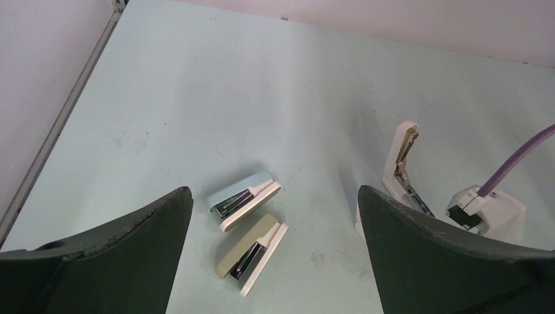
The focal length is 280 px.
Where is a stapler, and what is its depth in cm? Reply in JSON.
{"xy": [260, 240], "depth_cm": 36.7}
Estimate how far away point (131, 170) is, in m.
0.409
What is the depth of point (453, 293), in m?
0.069
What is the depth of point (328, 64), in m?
0.604
